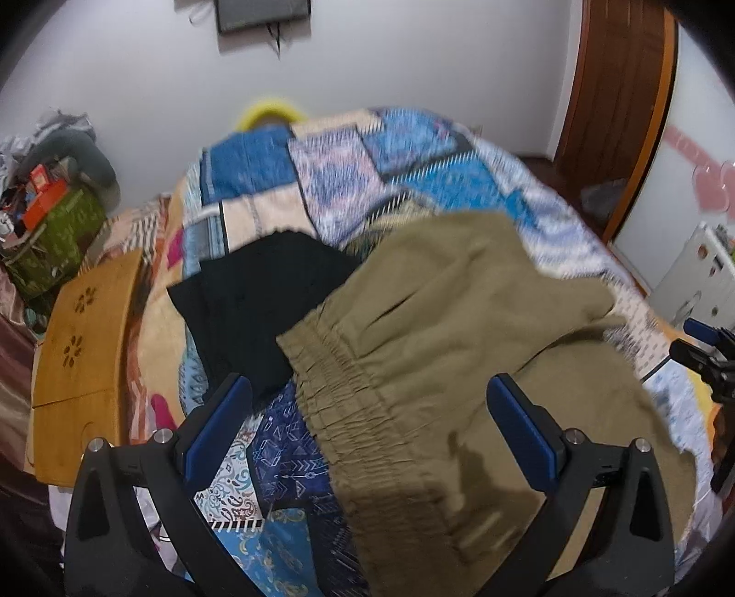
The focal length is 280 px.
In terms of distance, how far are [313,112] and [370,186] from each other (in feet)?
3.082

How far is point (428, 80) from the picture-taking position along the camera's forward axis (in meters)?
1.167

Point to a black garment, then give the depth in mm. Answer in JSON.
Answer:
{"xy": [262, 302], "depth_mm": 364}

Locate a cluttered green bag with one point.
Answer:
(50, 239)

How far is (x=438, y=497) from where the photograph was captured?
0.408 feet

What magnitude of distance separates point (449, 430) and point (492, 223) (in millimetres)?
294

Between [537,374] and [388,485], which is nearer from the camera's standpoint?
[388,485]

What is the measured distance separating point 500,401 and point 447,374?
0.273 feet

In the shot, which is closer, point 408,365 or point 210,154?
point 408,365

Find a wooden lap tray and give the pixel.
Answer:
[82, 358]

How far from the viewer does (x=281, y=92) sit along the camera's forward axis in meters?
1.005

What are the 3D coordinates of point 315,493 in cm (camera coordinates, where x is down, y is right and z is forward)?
(13.9, -3.8, 16.2)

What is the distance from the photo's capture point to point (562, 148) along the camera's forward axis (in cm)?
161.8

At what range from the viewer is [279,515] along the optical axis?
5.77 inches

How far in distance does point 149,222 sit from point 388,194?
0.674 metres

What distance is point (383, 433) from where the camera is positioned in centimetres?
16.3

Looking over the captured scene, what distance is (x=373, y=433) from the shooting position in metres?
0.164

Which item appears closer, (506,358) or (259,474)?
(506,358)

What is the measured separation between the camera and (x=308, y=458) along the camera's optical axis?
186 mm

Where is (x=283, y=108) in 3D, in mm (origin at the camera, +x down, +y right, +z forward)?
(-885, -405, 1068)
